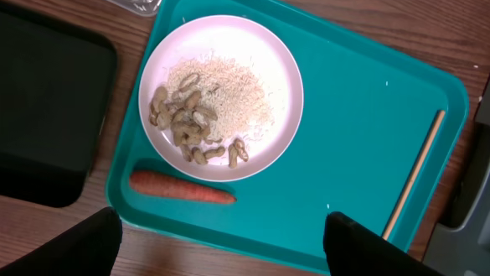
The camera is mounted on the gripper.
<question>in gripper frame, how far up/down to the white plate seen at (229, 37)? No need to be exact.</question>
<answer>Go 1in up.</answer>
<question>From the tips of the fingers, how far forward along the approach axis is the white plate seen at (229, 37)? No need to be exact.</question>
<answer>Approx. 10in.</answer>
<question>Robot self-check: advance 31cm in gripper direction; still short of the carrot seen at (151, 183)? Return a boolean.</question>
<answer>false</answer>
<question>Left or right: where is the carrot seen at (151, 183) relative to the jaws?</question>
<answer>I'd say left.</answer>
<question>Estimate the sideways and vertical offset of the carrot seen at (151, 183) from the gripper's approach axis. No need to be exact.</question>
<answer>It's 3in left and 5in down.</answer>
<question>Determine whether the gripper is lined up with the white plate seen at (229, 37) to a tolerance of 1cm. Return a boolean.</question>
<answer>false</answer>
